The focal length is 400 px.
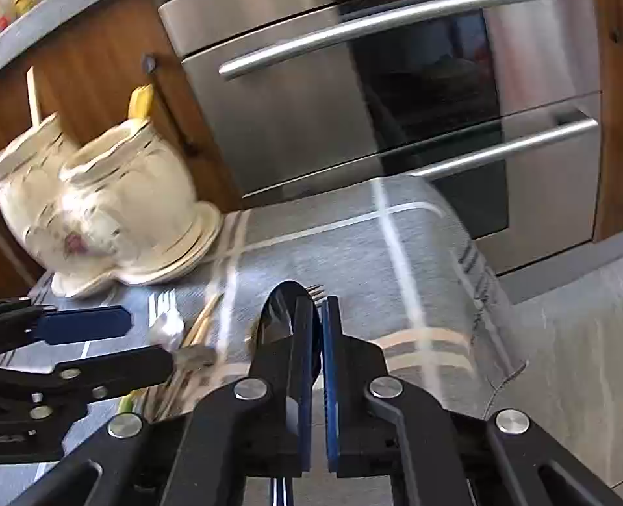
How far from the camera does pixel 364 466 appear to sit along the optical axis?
0.228 ft

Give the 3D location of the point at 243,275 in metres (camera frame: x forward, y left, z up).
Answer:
(0.284, 0.048, -0.016)

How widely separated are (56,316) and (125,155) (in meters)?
0.117

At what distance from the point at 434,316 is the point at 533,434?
14.2 centimetres

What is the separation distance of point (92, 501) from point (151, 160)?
245 mm

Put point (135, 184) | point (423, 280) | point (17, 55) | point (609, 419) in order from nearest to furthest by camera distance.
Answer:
1. point (423, 280)
2. point (135, 184)
3. point (17, 55)
4. point (609, 419)

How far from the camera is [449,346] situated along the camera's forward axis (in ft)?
0.628

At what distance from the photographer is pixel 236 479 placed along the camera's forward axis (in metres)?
0.062

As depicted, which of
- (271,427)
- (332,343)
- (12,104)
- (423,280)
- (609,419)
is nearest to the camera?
(271,427)

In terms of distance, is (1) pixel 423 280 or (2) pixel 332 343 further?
(1) pixel 423 280

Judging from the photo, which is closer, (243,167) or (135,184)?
(135,184)

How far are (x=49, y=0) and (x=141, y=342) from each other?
1.397ft

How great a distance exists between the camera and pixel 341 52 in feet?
1.458

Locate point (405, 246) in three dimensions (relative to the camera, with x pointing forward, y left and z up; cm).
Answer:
(25.0, -6.0, 0.4)

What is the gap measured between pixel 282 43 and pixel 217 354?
1.108 feet

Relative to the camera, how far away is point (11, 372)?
115 millimetres

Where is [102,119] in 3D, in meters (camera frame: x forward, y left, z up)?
(0.472, 0.288, 0.177)

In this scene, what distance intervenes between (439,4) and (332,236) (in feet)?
1.009

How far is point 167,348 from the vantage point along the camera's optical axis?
0.808 feet

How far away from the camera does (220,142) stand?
50.9 cm

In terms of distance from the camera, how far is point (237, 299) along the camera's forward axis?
10.50 inches

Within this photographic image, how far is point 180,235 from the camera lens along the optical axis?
28.6 cm

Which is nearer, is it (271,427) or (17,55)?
(271,427)
